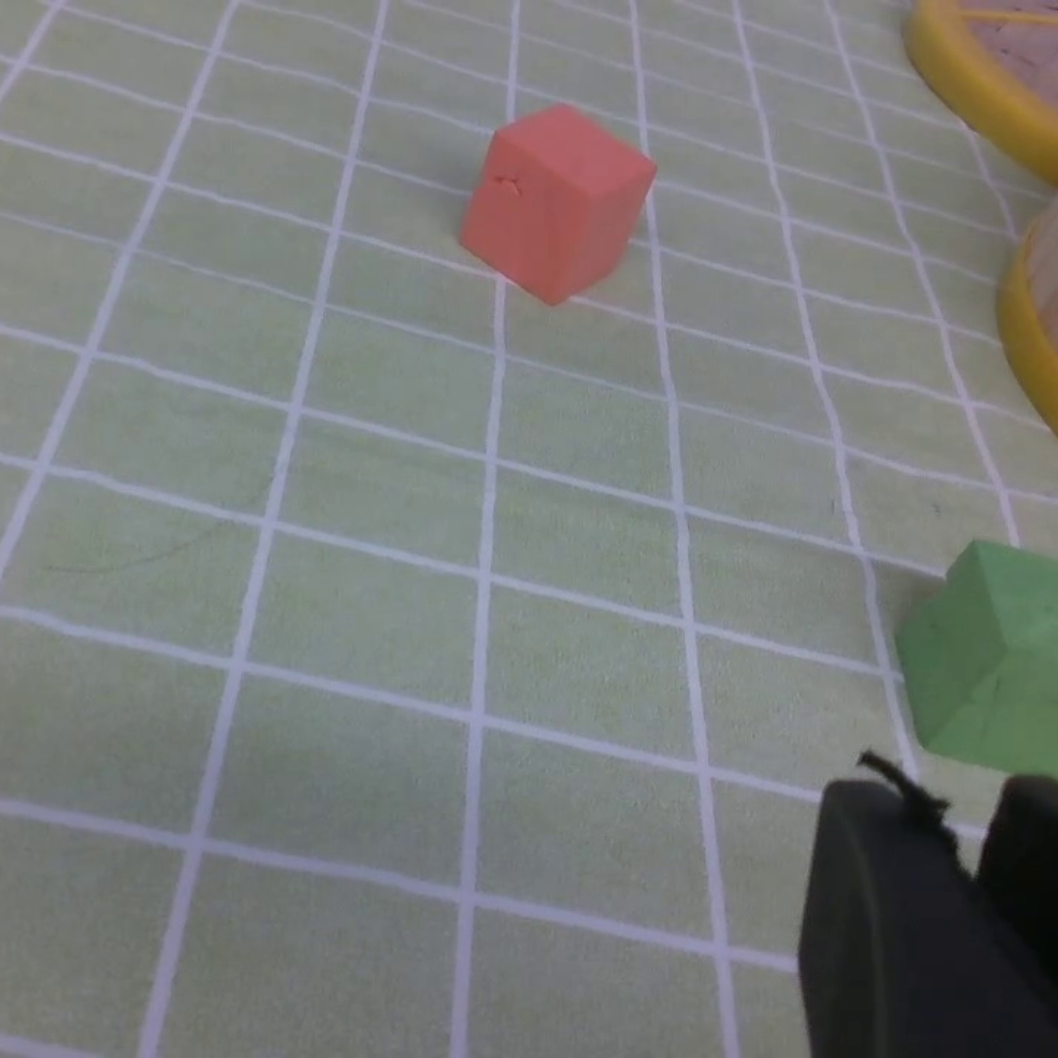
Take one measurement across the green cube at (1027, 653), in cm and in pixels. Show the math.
Real size ≈ 4.8 cm
Opposite edges: (996, 768), (1053, 558)
Size in pixels = sqrt((1053 - 996)^2 + (768 - 558)^2) = 218 px
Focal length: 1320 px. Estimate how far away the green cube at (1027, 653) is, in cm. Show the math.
Distance from the camera = focal length * real size / size in pixels = 1320 * 4.8 / 218 = 29.1 cm
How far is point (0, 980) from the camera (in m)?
0.203
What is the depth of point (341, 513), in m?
0.292
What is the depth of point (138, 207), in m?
0.349
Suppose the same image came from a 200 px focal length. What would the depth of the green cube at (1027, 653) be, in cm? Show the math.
Distance from the camera = focal length * real size / size in pixels = 200 * 4.8 / 218 = 4.4 cm
